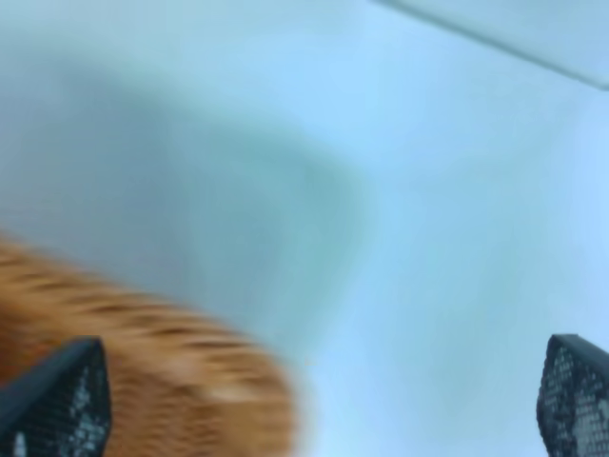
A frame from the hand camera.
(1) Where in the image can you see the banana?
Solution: No banana visible
(2) camera to pixel (588, 175) distance pls
Solution: 30.9 cm
(3) Camera distance of pixel (218, 49)?
Solution: 31.9 cm
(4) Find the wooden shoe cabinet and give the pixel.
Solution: No wooden shoe cabinet in this image
(5) At which pixel can you see the basket, and how far away, in centimetres?
Solution: (144, 382), 28.9 cm
